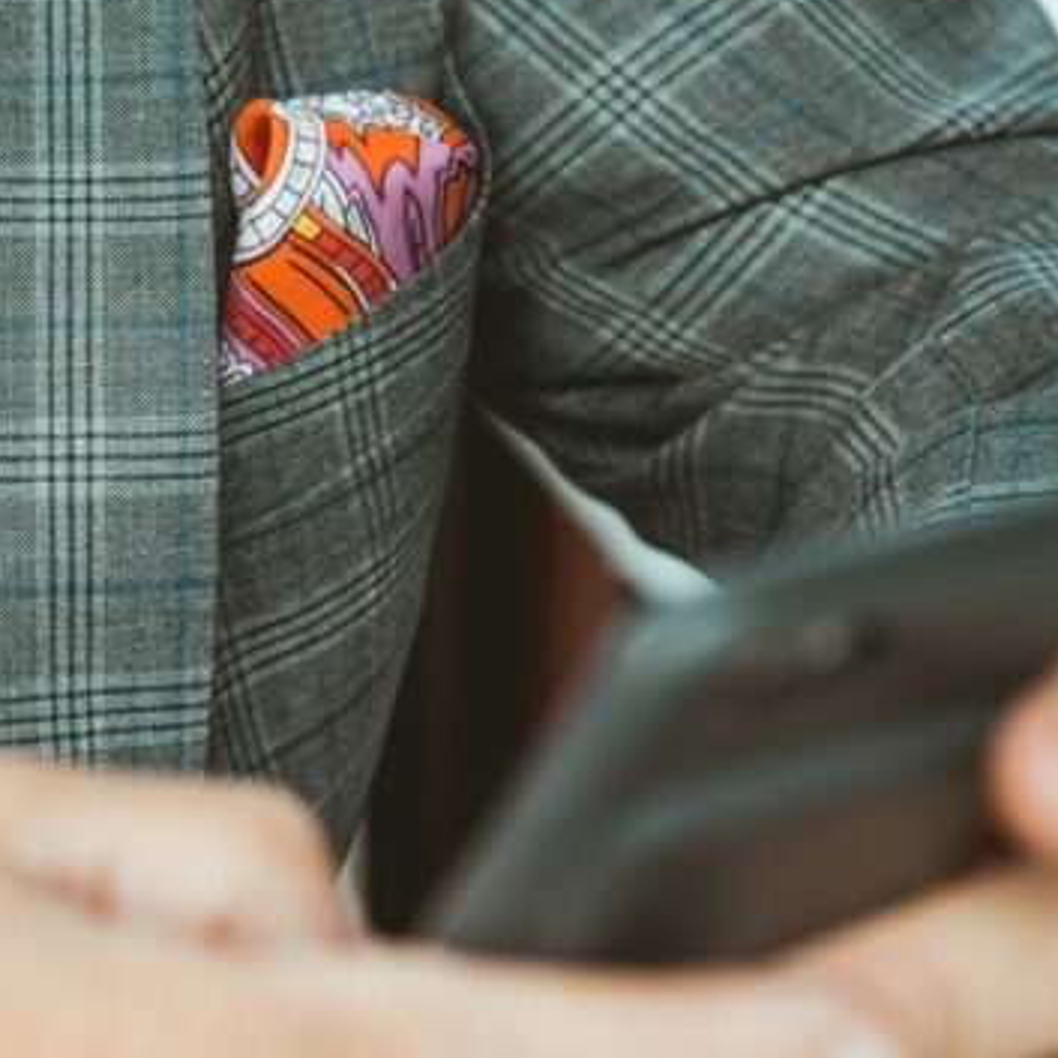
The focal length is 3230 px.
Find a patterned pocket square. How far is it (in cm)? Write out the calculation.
Location: (334, 214)
Opposite edges: (223, 379), (427, 103)
Apparent size = √((427 − 223)² + (379 − 103)²) = 343 px
Actual size ≈ 8.5 cm
Distance from the camera = focal length × actual size / apparent size = 3230 × 8.5 / 343 = 80.0 cm
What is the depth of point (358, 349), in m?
0.79
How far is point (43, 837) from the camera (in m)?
0.50
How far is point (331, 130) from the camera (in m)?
0.81
